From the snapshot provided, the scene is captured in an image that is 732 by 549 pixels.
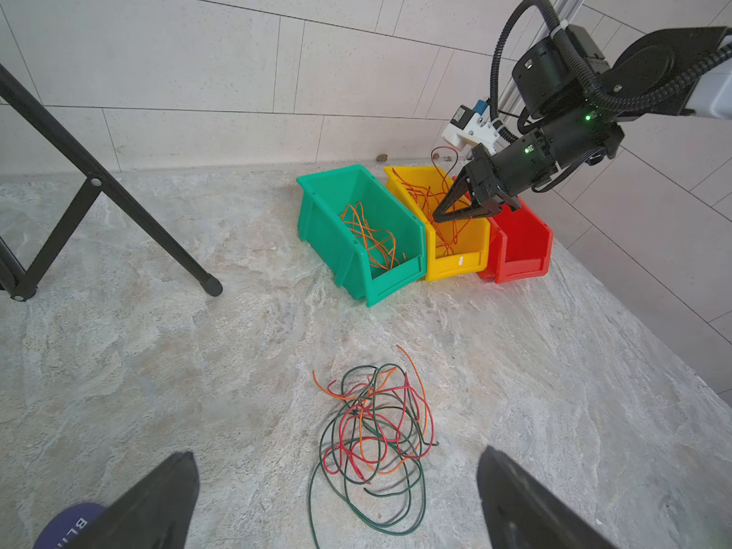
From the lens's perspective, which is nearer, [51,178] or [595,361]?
[51,178]

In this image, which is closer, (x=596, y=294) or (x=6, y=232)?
(x=6, y=232)

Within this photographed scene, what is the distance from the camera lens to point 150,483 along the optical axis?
71 millimetres

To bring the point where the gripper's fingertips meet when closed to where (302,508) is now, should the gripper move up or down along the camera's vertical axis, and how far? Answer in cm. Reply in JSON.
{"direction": "down", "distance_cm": 13.3}

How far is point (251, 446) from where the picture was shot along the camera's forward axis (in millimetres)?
265

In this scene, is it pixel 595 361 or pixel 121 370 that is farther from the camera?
pixel 595 361

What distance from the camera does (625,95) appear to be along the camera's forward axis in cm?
34.0

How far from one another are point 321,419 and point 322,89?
484mm

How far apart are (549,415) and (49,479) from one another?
1.666ft

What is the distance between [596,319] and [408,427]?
0.424 metres

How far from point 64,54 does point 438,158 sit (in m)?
0.693

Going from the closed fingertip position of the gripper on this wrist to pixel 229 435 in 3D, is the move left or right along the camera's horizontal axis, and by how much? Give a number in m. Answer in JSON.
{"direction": "left", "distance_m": 0.117}

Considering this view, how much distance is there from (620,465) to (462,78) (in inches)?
25.83

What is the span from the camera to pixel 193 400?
271 mm

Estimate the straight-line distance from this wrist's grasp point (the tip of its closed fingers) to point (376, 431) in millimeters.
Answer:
239

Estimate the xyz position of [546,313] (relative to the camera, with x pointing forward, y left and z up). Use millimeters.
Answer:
(524, -290, -60)

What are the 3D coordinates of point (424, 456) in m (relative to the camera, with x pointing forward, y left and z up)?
(0.313, -0.058, -0.175)

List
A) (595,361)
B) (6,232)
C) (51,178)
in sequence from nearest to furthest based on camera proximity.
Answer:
(6,232)
(51,178)
(595,361)

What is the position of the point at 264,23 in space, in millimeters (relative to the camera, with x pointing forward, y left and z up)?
(421, 140, 320)

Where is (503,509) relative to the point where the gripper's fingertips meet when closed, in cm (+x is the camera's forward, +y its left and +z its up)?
(-1.2, -4.4, -0.3)

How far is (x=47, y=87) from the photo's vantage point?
340mm

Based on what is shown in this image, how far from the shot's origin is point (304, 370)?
326 mm

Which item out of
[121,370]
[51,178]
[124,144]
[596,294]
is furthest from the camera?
[596,294]

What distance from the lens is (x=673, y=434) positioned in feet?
1.482

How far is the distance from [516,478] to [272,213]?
1.446 feet

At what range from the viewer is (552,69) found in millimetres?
374

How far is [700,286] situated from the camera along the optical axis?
0.570 metres
